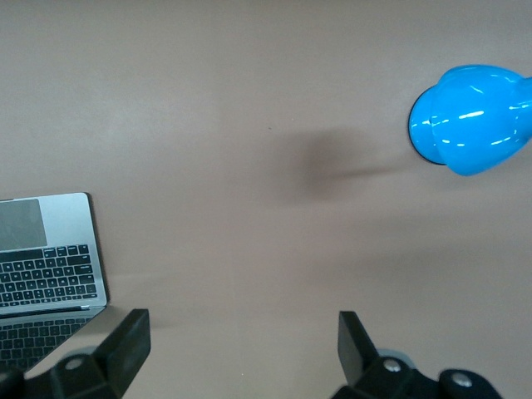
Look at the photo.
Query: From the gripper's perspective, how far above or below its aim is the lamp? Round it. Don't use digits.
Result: twelve centimetres up
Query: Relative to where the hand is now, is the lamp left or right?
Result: right
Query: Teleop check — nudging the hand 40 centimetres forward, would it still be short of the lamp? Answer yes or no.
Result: no
